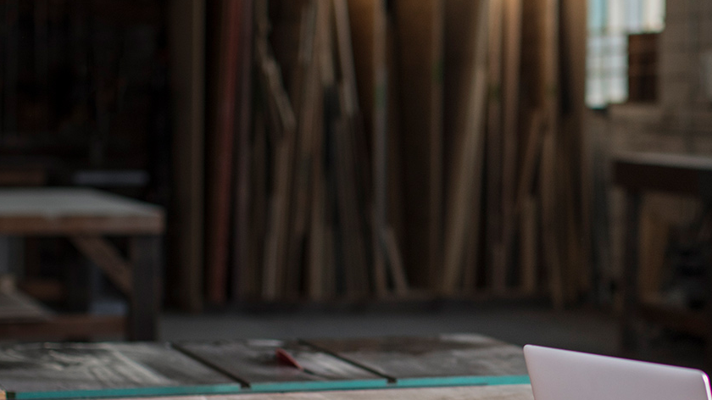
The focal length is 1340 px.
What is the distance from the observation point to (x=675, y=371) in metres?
1.52

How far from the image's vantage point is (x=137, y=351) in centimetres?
318

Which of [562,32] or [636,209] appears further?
[562,32]

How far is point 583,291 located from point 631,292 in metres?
1.59

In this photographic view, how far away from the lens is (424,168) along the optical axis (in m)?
8.29

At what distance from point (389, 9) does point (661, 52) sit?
1755mm

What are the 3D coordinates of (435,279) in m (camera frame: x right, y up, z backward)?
(0.50, -0.50, -8.35)

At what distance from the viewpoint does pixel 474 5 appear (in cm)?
812

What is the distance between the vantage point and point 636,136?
8338 millimetres

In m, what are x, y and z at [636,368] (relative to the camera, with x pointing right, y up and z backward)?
(0.33, -0.20, -1.57)

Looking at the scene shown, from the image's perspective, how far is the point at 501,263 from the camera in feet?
27.8

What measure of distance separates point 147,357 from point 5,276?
12.8 feet

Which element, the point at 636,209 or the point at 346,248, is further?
the point at 346,248

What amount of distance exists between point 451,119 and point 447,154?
23 cm

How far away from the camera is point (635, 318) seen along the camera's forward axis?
699 centimetres

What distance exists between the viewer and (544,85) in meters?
8.30

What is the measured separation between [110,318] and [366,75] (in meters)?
3.24

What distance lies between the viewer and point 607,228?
28.4 feet

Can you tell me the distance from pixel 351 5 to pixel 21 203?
130 inches

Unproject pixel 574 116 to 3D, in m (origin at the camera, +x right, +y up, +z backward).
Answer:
(1.38, 0.53, -8.39)
